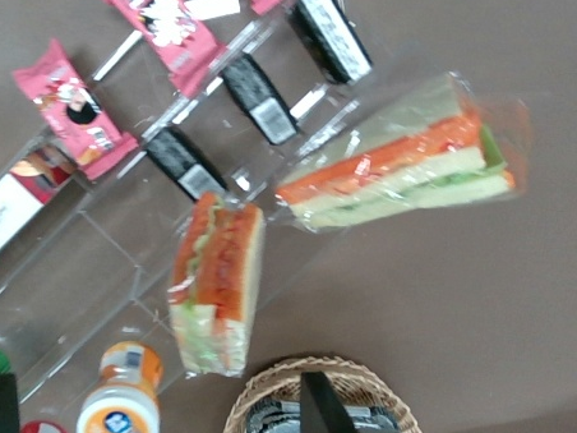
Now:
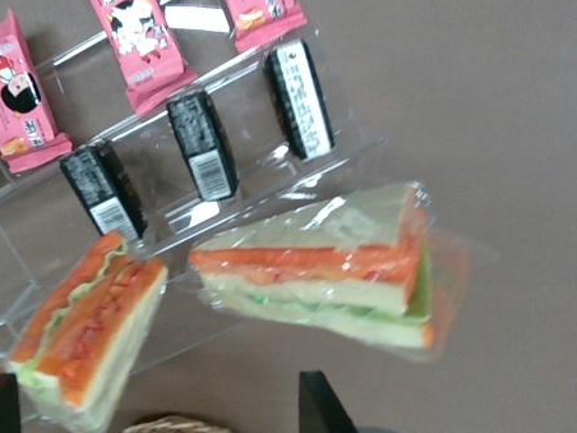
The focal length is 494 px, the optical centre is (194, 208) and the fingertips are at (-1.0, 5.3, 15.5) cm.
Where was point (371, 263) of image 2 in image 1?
[443, 135]
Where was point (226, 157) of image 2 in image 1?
[282, 102]
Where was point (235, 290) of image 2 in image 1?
[327, 208]
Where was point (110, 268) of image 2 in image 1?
[216, 220]
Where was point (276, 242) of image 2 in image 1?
[352, 152]
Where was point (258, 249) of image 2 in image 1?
[338, 164]
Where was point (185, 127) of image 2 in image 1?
[240, 85]
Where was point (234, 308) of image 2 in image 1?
[329, 225]
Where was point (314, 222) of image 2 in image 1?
[378, 127]
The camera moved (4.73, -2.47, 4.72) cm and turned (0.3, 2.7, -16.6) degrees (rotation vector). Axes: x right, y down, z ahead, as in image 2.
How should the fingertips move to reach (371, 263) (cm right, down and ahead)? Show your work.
In image 1: (443, 135)
Lens distortion: small
With the camera's turn undone = (443, 135) rotated by (-0.3, -2.7, 16.6) degrees = (424, 208)
Parallax in y = 208 - 263 = -55 px
Pixels from centre = 208 - 208 = 0 px
Depth = (focal length * move down - pixels from centre * move ahead) / parallax = (494 * (-2.47) - 0 * 4.72) / (-55) = (-1220.18 - 0) / (-55) = -1220.18 / (-55) = 22.2 cm
Right of the camera = (x - centre x) * depth / focal length = (371 - 194) * 22.2 / 494 = 8.0 cm
Down from the camera = (y - centre y) * depth / focal length = (263 - 208) * 22.2 / 494 = 2.5 cm
From the fingertips = (right, down, depth) - fingertips = (8.0, 2.5, 22.2) - (-1.0, 5.3, 15.5) = (9.0, -2.8, 6.7) cm
Would the fingertips close on that exact spot? no
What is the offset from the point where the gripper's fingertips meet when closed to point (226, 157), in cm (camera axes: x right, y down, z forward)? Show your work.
In image 1: (282, 102)
Lens distortion: small
With the camera's turn undone = (282, 102) rotated by (-0.3, -2.7, 16.6) degrees = (284, 131)
Parallax in x = 284 - 226 = 58 px
Pixels from centre = 284 - 194 = 90 px
Depth = (focal length * move right - pixels from centre * move ahead) / parallax = (494 * 4.73 - 90 * 4.72) / 58 = (2336.62 - 424.8) / 58 = 1911.82 / 58 = 33.0 cm
Right of the camera = (x - centre x) * depth / focal length = (226 - 194) * 33.0 / 494 = 2.1 cm
Down from the camera = (y - centre y) * depth / focal length = (157 - 208) * 33.0 / 494 = -3.4 cm
From the fingertips = (right, down, depth) - fingertips = (2.1, -3.4, 33.0) - (-1.0, 5.3, 15.5) = (3.1, -8.7, 17.5) cm
Would the fingertips close on that exact spot? no
